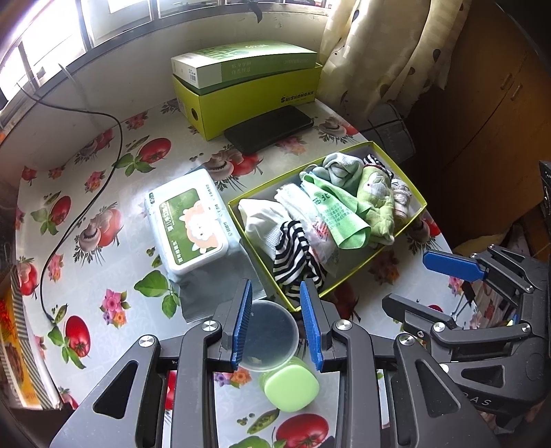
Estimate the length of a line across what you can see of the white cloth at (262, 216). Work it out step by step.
True size ≈ 5.4 cm
Edges: (251, 243), (269, 201)
Size in the image = √((269 − 251)² + (243 − 201)²) = 46 px
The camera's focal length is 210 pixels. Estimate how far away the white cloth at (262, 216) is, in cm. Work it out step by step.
Depth = focal length × true size / size in the image = 210 × 5.4 / 46 = 24.7 cm
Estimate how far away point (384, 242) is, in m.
0.25
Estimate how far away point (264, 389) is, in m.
0.16
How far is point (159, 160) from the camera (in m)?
0.32
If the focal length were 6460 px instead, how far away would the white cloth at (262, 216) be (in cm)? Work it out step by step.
Depth = focal length × true size / size in the image = 6460 × 5.4 / 46 = 758.3 cm
